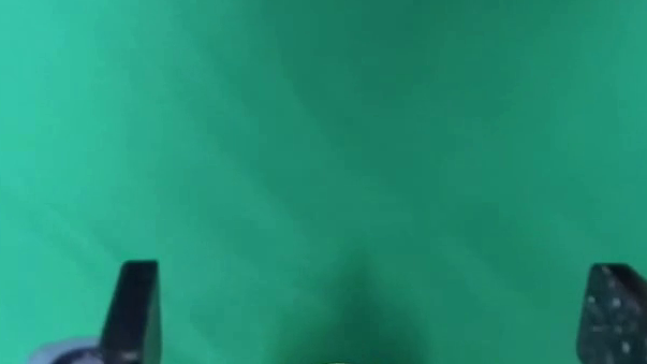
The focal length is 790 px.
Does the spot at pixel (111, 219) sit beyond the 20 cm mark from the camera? yes
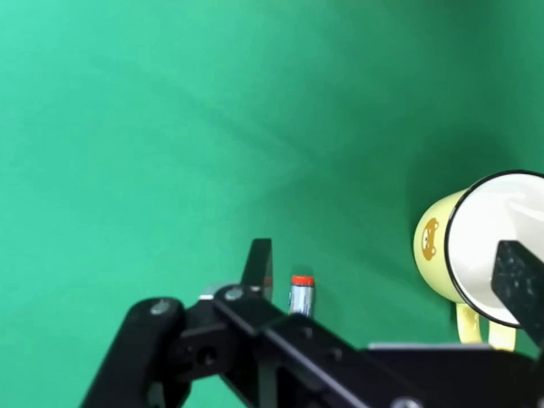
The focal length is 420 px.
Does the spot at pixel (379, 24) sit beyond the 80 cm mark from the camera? no
